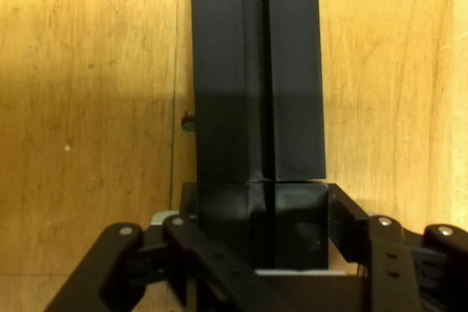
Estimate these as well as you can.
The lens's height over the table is 16.9 cm.
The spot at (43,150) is 0.0 cm above the table.
